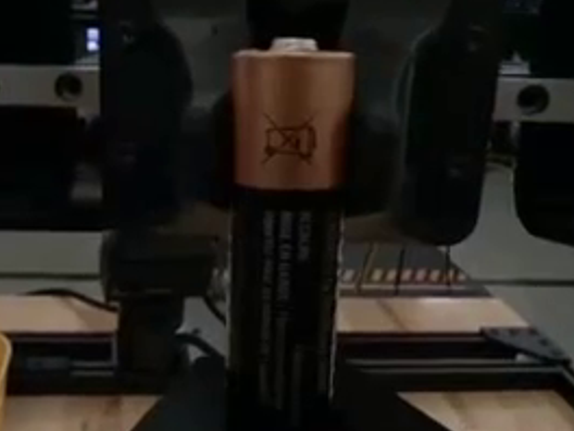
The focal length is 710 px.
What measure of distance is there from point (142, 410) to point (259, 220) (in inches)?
20.03

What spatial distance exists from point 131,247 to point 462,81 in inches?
15.87

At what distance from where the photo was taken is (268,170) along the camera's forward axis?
8.2 centimetres

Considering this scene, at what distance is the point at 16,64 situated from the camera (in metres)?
0.159

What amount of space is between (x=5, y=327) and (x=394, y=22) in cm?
60.1

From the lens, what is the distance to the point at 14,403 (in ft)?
1.768

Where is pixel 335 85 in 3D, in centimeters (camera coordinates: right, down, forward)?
(0.5, -1.4, 8.3)

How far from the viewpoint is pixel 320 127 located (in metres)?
0.082

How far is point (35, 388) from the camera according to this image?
55.6 cm

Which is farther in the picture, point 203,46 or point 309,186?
point 203,46

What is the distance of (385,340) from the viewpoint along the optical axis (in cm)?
67.5

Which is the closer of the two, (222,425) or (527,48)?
(222,425)

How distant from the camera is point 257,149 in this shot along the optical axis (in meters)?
0.082

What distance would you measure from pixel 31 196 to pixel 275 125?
106mm

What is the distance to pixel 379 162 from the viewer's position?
0.086 meters

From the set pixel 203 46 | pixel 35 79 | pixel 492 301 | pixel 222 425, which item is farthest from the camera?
pixel 492 301

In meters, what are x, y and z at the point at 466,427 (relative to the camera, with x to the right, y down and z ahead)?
(0.144, 0.173, 0.588)

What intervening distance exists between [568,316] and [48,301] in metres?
2.522

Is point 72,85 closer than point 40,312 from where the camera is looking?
Yes

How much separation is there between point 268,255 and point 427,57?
2.70 inches

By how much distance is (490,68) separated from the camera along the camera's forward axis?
0.143m

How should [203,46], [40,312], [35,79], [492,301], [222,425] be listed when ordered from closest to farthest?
[222,425], [203,46], [35,79], [40,312], [492,301]

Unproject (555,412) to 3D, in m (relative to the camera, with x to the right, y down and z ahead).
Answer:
(0.226, 0.169, 0.626)
